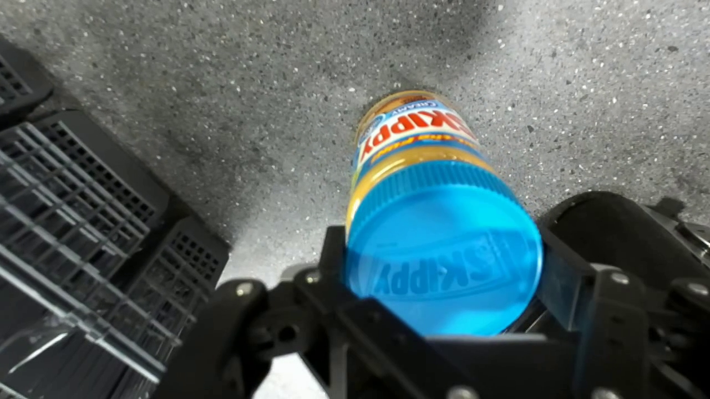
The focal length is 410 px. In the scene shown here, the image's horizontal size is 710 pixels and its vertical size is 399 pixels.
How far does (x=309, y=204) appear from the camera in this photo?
29.7 centimetres

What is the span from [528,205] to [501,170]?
37 millimetres

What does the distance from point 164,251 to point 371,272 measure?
0.168m

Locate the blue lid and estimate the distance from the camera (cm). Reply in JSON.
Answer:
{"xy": [443, 221], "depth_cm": 14.6}

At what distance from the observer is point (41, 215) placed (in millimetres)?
206

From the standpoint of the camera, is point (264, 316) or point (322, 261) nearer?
point (264, 316)

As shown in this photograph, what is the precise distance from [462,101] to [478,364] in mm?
200

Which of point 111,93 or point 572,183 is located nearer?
point 111,93

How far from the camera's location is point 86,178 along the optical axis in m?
0.237

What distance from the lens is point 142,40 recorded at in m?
0.244

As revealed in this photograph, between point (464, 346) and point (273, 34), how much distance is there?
21.1 cm

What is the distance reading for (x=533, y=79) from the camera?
250 mm

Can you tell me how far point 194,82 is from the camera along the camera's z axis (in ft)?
0.840

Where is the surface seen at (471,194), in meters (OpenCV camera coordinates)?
(0.040, -0.002, 0.143)

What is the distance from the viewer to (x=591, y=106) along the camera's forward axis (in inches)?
10.17

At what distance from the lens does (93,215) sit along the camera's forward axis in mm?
229

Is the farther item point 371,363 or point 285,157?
point 285,157

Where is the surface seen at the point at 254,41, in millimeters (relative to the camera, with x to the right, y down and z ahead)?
(-62, -95, 243)
